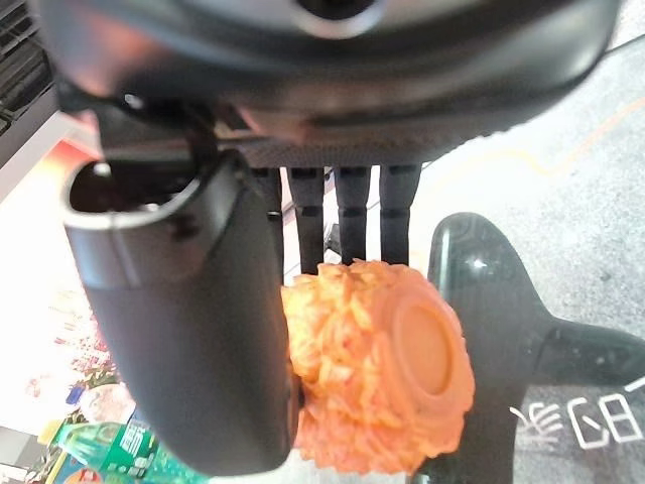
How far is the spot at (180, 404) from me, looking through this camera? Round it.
Close to 6 centimeters.
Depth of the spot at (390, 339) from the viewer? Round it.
9 centimeters.
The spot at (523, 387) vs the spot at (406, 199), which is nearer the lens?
The spot at (406, 199) is nearer.
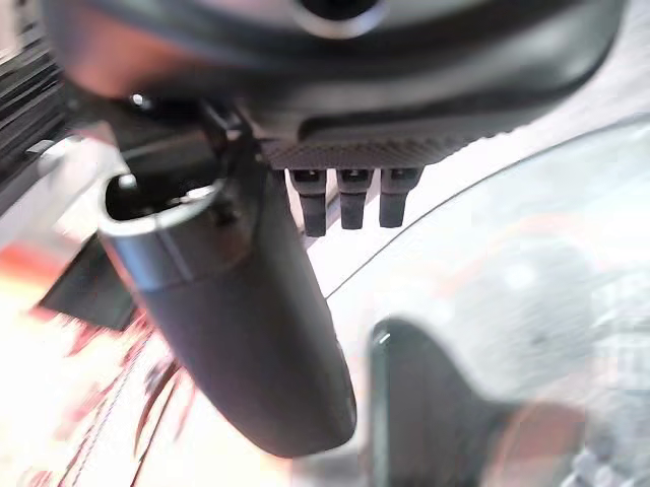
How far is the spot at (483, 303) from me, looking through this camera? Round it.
Close to 24 centimeters.
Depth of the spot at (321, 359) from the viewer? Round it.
9 centimeters.
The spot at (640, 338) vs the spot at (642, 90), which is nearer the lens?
The spot at (640, 338) is nearer.
